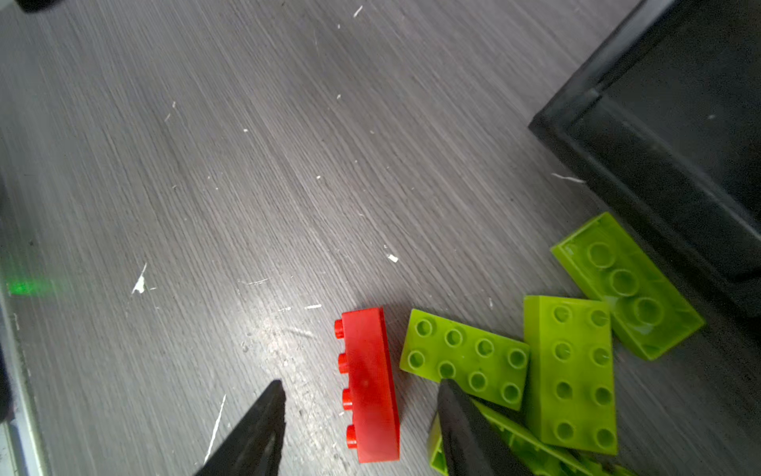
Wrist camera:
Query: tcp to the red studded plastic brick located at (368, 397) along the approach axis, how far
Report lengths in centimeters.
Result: 2.0cm
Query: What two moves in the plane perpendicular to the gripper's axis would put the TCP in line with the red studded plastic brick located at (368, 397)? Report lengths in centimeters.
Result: 0.3cm to the right, 3.2cm down
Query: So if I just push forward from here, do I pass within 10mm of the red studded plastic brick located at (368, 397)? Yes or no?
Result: No
